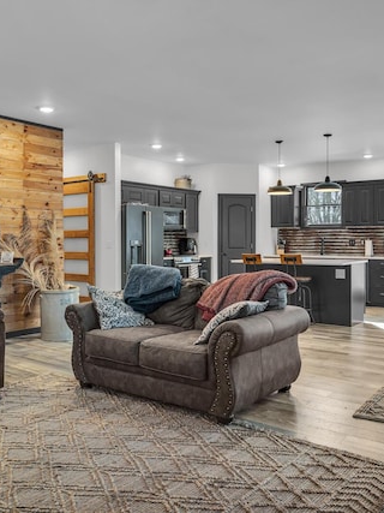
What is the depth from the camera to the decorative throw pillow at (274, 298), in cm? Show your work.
Edges: (276, 283), (276, 309)
Physical size parallel to the image plane ≈ 20.0 cm
Size in the image = 309 - 283 = 26 px
Focal length ≈ 520 px
Depth = focal length × physical size / size in the image = 520 × 20.0 / 26 = 400.0 cm
